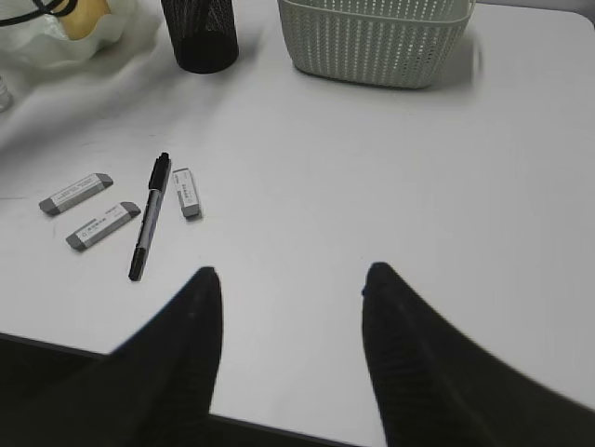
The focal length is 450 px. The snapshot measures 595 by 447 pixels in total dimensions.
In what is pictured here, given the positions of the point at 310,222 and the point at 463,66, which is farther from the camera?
the point at 463,66

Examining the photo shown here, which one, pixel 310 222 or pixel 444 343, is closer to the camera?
pixel 444 343

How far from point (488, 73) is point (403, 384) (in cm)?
49.5

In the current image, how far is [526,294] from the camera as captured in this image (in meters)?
0.345

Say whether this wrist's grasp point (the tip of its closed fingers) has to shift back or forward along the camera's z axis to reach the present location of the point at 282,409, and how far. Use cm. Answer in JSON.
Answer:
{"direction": "forward", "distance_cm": 17.7}

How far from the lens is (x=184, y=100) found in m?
0.485

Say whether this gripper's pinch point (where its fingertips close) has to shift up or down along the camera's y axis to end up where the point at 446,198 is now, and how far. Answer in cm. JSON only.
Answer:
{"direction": "up", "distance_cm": 3.2}

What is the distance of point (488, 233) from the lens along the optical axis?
37.9 cm

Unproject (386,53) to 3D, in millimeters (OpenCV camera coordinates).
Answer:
(86, -151, 452)

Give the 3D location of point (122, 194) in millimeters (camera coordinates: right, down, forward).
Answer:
(-158, -11, 408)

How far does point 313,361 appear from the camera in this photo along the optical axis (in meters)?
0.316

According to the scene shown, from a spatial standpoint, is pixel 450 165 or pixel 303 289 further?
pixel 450 165

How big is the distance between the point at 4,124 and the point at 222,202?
0.826 ft

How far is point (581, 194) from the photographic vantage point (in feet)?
1.322

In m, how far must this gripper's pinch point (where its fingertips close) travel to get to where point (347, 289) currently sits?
0.234

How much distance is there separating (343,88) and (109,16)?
265 millimetres

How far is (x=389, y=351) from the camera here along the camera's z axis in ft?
0.318

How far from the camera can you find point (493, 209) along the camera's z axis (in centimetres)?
39.4

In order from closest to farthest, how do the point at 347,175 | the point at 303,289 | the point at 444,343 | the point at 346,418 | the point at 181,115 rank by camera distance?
1. the point at 444,343
2. the point at 346,418
3. the point at 303,289
4. the point at 347,175
5. the point at 181,115

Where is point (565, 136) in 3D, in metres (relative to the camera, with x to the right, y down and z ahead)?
(0.258, -0.068, 0.447)

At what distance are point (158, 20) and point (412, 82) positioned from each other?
1.069 feet

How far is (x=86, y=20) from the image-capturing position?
52.4 cm

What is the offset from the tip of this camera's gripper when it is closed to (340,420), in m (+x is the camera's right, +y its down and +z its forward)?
(0.027, 0.111, 0.172)

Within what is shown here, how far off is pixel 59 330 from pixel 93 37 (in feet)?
1.040

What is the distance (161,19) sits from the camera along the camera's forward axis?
576mm

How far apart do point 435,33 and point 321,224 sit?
21.0 cm

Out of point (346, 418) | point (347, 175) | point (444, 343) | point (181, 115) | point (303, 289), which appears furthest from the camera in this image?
point (181, 115)
